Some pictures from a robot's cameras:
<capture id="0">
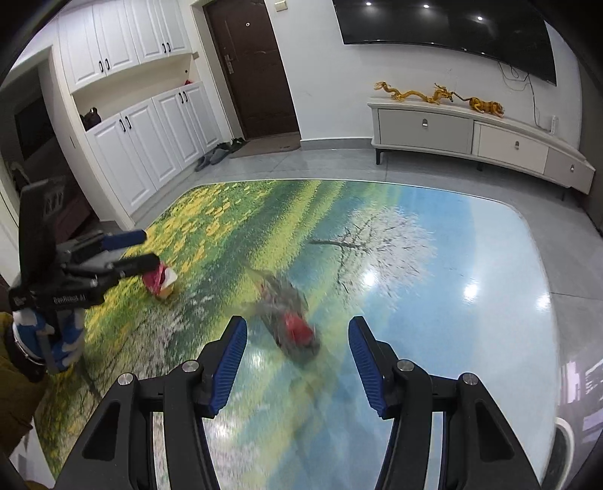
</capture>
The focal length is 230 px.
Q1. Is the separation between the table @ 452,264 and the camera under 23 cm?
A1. yes

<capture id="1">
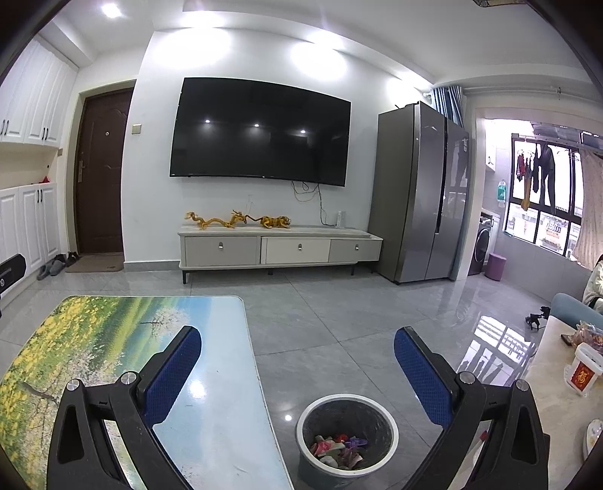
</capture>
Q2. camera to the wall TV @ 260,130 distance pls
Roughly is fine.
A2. 169 cm

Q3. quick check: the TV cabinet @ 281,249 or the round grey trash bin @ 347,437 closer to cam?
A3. the round grey trash bin

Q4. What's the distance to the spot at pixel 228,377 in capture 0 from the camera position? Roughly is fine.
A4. 8 cm

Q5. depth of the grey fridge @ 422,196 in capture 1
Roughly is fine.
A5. 181 cm

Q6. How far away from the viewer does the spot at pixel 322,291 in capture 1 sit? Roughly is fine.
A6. 181 cm

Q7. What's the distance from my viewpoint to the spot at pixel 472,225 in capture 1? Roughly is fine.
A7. 214 cm

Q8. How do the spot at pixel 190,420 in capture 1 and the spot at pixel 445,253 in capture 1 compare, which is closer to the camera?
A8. the spot at pixel 190,420 in capture 1

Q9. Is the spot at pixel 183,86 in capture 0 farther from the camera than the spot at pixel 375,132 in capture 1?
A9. no

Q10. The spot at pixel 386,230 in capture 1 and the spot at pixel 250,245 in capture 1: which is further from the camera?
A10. the spot at pixel 386,230 in capture 1

